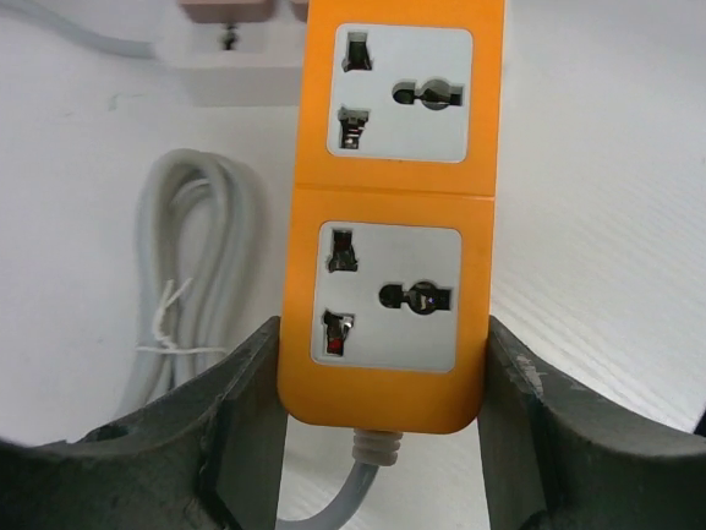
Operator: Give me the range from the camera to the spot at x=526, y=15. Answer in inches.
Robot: Roughly 10.5 in.
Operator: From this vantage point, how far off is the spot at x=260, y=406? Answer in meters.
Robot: Roughly 0.107 m.
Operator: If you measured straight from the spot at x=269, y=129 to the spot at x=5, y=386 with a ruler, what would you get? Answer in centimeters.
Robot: Roughly 16.2 cm.
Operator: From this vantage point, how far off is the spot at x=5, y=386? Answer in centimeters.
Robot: Roughly 23.7 cm.
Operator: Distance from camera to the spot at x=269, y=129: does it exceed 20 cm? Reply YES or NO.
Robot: YES.
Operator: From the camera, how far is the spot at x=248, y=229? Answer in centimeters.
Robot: Roughly 24.6 cm.
